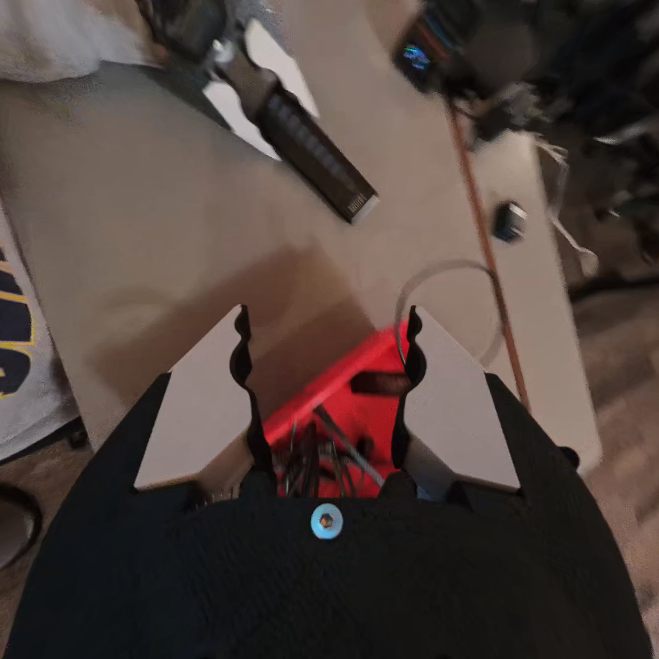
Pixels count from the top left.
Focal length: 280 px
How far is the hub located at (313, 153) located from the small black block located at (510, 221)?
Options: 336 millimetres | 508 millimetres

336 millimetres

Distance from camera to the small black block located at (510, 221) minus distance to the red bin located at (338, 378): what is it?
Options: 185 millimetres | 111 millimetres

185 millimetres

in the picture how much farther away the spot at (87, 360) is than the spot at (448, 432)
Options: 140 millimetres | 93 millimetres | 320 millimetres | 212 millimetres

212 millimetres

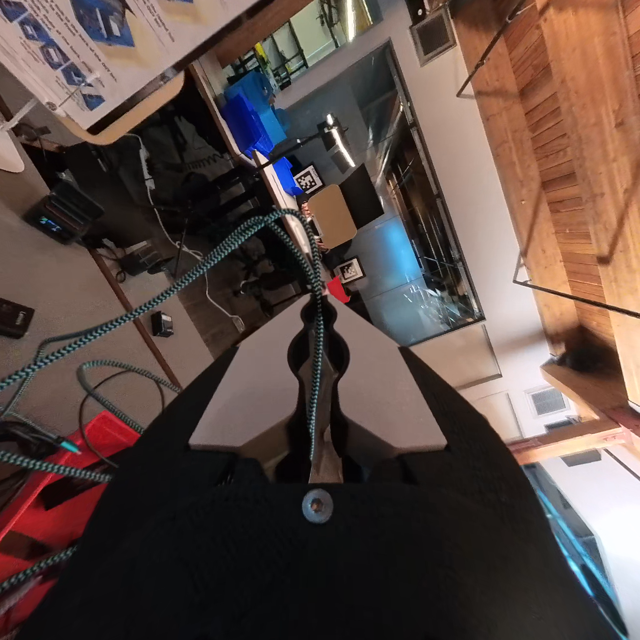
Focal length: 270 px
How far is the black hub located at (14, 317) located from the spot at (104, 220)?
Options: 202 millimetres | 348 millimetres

348 millimetres

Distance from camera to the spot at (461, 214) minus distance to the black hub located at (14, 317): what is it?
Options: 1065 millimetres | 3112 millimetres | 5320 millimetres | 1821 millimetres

3112 millimetres

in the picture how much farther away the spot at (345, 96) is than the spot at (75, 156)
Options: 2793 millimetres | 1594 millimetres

2793 millimetres

